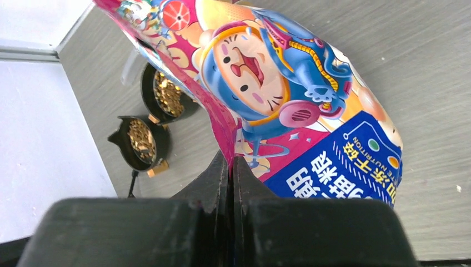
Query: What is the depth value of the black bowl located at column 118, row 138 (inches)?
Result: 22
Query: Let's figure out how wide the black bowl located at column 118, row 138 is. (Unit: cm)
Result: 13
